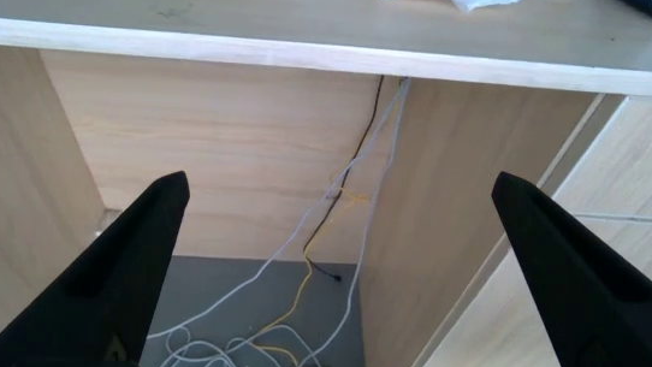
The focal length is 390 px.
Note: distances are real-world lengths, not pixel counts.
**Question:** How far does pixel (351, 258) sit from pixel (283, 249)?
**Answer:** From pixel (283, 249) to pixel (351, 258) it is 215 millimetres.

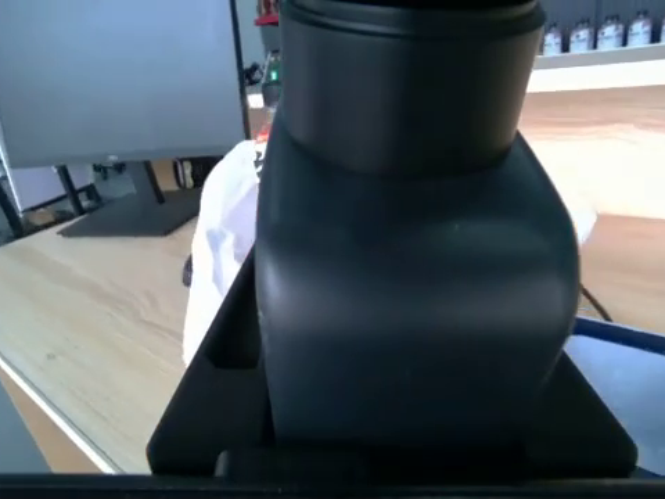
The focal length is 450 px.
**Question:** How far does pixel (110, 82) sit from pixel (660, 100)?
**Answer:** From pixel (660, 100) to pixel (110, 82) it is 726 millimetres.

